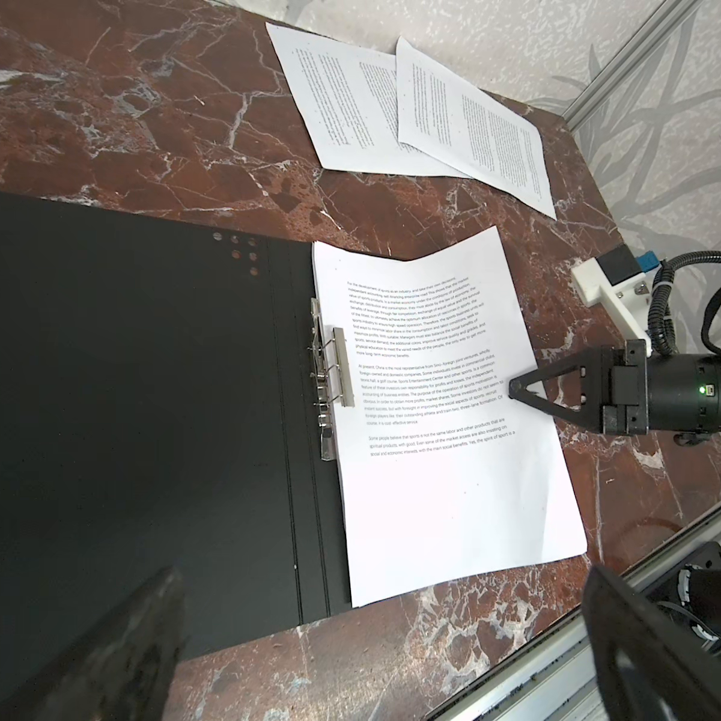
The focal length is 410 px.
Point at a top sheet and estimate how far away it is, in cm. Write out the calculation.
Pixel: (432, 374)
Endpoints: (408, 261), (469, 576)
Span in the image = √((469 - 408)² + (576 - 261)²) = 321 px
True span ≈ 30.3 cm
Distance from the camera = focal length · true span / span in the image = 410 · 30.3 / 321 = 38.7 cm
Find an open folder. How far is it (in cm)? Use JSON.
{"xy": [89, 374], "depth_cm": 27.7}
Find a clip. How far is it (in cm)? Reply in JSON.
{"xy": [330, 386], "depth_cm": 34.8}
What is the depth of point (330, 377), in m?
0.350
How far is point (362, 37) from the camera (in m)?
0.599
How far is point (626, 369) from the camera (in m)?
0.296
